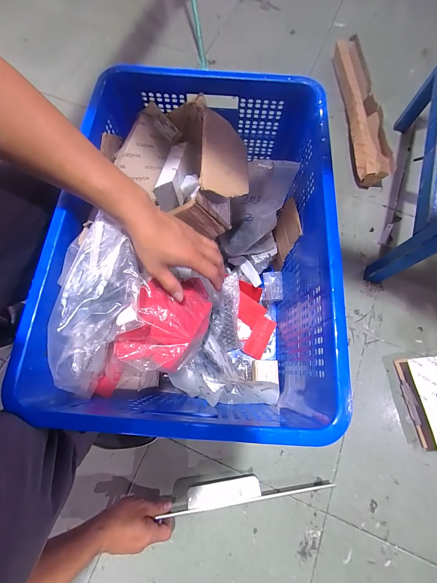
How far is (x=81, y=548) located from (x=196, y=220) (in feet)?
1.77

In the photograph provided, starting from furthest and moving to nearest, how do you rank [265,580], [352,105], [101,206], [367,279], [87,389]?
[352,105], [367,279], [265,580], [87,389], [101,206]

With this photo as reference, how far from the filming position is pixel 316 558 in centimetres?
49.5

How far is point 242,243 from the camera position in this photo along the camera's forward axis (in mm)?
544

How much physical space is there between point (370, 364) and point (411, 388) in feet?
0.32

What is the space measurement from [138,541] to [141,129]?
2.435ft

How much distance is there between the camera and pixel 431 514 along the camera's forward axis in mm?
524

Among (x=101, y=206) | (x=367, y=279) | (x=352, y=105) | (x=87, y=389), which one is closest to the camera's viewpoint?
(x=101, y=206)

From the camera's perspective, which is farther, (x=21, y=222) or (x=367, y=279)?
(x=367, y=279)

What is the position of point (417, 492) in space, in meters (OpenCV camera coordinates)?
(0.432, 0.436, 0.533)

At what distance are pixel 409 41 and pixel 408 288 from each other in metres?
0.95

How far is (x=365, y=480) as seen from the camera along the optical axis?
1.745ft

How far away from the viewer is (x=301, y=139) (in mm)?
542

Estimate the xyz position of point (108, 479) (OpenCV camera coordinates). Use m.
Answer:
(-0.237, 0.405, 0.529)

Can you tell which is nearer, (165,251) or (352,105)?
(165,251)

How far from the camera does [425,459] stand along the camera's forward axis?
552mm

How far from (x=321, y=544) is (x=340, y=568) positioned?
0.167ft

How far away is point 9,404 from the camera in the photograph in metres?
0.28

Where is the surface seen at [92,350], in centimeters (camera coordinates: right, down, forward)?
(-18.9, 8.9, 36.7)

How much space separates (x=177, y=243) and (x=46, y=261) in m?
0.18

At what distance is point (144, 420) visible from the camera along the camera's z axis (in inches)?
11.15

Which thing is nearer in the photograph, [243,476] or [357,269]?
[243,476]

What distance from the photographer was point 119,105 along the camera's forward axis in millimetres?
502
